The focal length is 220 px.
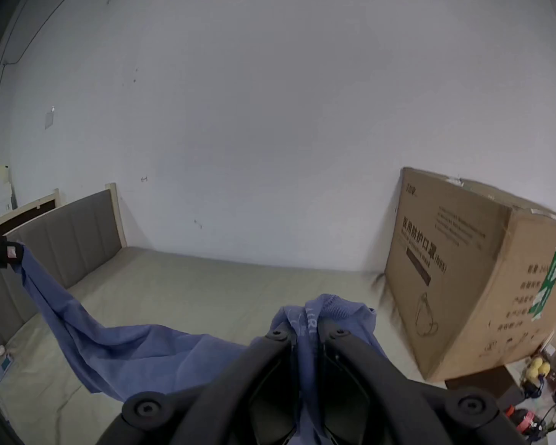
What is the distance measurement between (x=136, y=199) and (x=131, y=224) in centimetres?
16.9

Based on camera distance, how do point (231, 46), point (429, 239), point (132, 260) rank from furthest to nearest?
point (132, 260) > point (231, 46) > point (429, 239)

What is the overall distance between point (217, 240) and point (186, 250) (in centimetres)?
20.9

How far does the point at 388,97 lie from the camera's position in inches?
27.43

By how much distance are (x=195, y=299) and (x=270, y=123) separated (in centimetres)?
74.2

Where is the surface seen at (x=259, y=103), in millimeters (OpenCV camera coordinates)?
(-88, -484, 807)

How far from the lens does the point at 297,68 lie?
73.1cm

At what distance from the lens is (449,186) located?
0.441m

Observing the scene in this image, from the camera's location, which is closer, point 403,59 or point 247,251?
point 403,59

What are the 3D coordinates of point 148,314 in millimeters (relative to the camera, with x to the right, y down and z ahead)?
(-475, 320, 654)

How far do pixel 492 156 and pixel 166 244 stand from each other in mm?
1745

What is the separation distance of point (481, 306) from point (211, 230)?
105.7 centimetres

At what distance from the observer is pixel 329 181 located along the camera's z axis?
0.860 m

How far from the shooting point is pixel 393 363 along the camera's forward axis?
469 mm

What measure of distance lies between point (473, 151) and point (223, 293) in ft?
4.086

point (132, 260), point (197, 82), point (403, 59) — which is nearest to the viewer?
point (403, 59)

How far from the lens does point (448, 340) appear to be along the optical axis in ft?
1.147

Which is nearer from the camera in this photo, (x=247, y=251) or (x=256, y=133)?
(x=256, y=133)

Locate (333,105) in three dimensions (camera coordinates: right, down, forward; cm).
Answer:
(20.3, -46.3, 75.7)

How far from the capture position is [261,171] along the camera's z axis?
898 mm

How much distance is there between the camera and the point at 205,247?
107.1 cm

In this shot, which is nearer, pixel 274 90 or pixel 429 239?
pixel 429 239

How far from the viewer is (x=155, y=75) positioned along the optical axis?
0.828 metres
